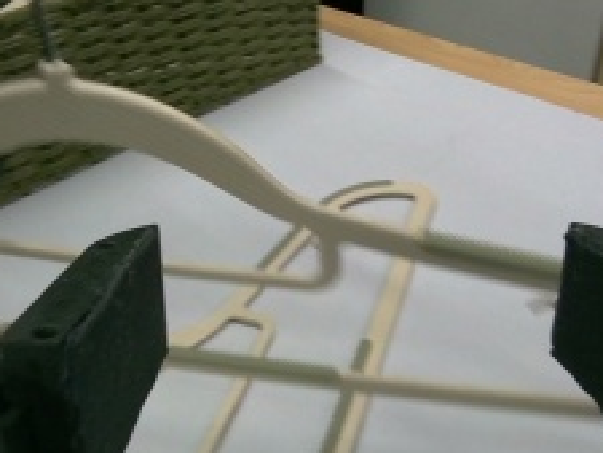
Give the depth of the spot at (510, 9) relative to the camera.

About 1.49 m.

Guess how far the spot at (170, 103) is from the lens.

Its depth is about 0.46 m.

How far back from the lens is the spot at (585, 46)?

It's 1.41 m away.

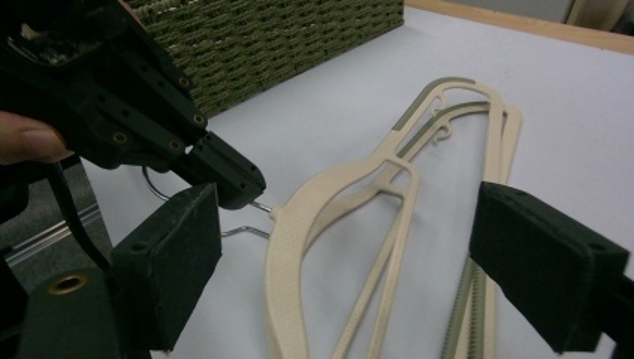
Give the depth of the spot at (311, 94) relative to the camera.

About 0.36 m.

Guess how far the spot at (509, 135) is from the lens.

Its depth is about 0.27 m.

How far back from the lens is the spot at (528, 126)?

It's 0.28 m away.

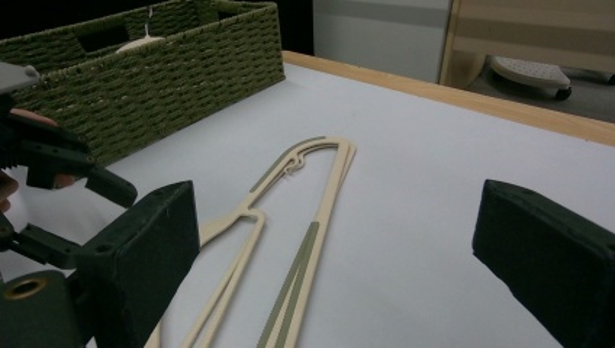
Give the depth of the spot at (305, 210) relative to the camera.

About 0.30 m.

Guess how far the spot at (511, 160) is from the lens.

Its depth is about 0.33 m.

How far back from the lens is the spot at (493, 51)?

It's 1.28 m away.

